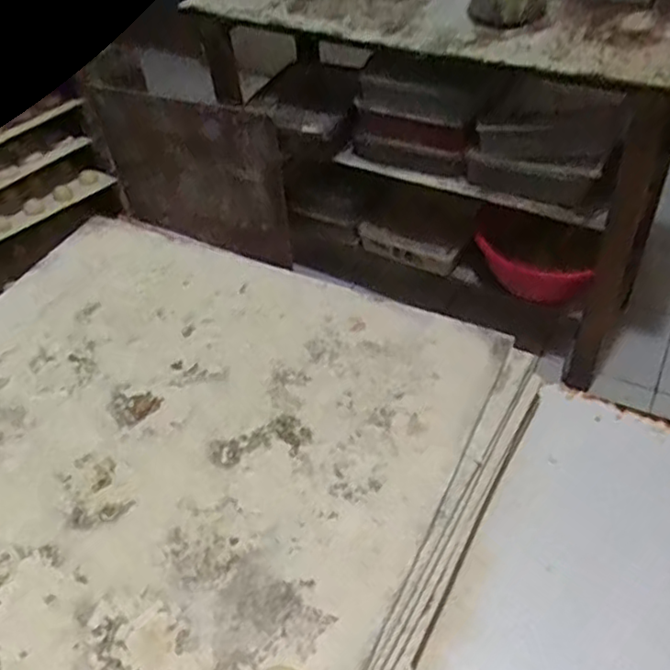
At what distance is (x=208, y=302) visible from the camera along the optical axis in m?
0.778

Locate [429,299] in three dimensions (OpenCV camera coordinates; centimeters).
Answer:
(27.1, -10.0, 189.7)

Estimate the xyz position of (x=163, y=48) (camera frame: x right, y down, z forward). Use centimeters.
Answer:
(-50.5, -84.6, 201.3)

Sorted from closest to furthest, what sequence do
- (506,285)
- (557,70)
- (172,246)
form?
(172,246) < (557,70) < (506,285)

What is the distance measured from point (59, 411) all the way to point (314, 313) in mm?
284

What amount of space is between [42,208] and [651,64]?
146.7 centimetres

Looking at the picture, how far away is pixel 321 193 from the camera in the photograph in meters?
1.809

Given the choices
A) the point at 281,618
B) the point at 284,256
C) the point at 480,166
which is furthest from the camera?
the point at 284,256

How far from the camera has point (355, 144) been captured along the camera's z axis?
168.2cm

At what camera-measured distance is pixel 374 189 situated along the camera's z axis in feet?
5.705

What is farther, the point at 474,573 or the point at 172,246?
the point at 172,246

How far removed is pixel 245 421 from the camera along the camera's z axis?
2.133 ft

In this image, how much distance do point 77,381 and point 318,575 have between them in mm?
344

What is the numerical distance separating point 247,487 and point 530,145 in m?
1.055

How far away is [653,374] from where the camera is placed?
5.692 ft

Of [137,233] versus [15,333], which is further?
[137,233]

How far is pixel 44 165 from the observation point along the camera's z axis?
172.7cm

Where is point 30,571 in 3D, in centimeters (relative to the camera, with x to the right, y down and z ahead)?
(-25.5, 19.9, 55.7)

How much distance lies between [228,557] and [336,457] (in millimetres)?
130

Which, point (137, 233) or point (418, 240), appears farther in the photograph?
point (418, 240)

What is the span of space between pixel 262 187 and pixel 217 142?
0.529 ft

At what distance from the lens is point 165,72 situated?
205.6 centimetres

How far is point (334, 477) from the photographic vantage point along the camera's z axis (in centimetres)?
59.6
